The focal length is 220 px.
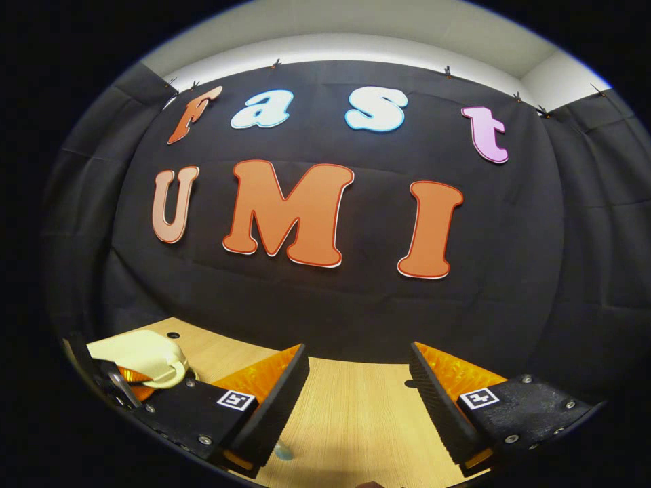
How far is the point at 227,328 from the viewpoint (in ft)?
2.097

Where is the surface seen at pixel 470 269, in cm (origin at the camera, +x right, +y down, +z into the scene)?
(38.7, 6.9, 50.6)

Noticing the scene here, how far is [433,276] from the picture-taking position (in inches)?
20.41

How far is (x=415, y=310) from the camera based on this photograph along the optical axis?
0.534 metres

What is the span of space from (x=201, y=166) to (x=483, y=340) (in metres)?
1.110

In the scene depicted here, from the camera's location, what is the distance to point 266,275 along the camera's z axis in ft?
1.934

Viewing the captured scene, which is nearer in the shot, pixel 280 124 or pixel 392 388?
pixel 392 388

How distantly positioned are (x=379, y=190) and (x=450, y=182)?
195mm

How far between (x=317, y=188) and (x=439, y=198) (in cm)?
31.0

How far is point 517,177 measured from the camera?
0.468 metres

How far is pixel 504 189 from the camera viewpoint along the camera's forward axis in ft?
1.566

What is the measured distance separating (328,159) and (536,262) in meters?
0.721

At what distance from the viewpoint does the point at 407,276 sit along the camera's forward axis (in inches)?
20.86

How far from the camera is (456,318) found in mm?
518

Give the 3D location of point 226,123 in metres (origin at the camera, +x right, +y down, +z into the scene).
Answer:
(-0.348, -0.475, 0.610)

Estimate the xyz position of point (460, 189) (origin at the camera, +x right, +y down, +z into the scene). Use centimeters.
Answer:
(34.8, -17.4, 49.9)

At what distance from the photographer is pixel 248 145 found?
588mm

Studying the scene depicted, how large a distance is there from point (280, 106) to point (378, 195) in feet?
1.495

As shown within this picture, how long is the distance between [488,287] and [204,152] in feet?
3.307
